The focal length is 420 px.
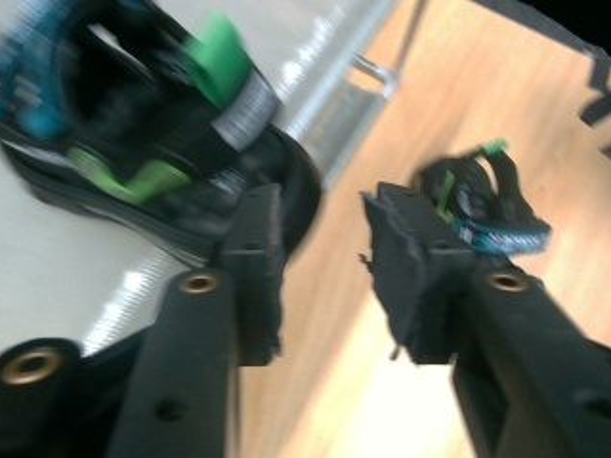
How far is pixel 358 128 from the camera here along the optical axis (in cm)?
42.9

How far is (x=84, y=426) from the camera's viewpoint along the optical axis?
0.201 ft

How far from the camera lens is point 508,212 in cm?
34.4

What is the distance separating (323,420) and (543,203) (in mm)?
297

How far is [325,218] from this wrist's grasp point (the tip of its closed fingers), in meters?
0.295

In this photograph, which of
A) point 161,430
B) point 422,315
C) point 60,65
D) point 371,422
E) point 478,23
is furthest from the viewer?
point 478,23

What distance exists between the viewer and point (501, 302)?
0.071 meters

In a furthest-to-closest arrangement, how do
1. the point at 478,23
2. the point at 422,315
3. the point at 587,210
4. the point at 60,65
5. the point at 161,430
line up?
1. the point at 478,23
2. the point at 587,210
3. the point at 60,65
4. the point at 422,315
5. the point at 161,430

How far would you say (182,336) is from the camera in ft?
0.210

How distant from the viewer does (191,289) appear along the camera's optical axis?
3.01 inches

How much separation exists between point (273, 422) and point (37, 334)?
219mm

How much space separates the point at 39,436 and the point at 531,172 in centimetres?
46.4

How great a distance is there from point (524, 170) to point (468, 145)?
6.0 centimetres

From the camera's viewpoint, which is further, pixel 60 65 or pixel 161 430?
pixel 60 65

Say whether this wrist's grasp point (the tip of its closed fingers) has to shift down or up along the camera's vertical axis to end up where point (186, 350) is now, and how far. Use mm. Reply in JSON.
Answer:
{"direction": "down", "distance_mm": 23}

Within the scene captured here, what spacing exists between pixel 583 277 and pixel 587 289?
11 millimetres

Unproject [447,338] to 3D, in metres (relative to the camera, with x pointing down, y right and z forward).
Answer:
(0.023, 0.030, 0.089)

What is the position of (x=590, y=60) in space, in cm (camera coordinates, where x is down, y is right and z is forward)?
(-19.1, 32.2, 46.8)

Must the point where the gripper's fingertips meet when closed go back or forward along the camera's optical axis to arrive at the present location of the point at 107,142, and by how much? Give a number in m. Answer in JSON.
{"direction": "forward", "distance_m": 0.047}

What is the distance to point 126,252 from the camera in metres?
0.197

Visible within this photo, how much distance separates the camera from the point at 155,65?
162 millimetres

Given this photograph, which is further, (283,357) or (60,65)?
(283,357)

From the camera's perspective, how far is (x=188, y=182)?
0.515 feet

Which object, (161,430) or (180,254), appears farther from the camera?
(180,254)

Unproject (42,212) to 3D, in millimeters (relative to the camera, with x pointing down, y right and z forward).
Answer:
(-8, -131, 204)

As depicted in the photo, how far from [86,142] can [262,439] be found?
283 mm

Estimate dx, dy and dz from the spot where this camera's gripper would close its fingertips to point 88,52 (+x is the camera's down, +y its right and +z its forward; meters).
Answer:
(-0.064, -0.087, 0.050)
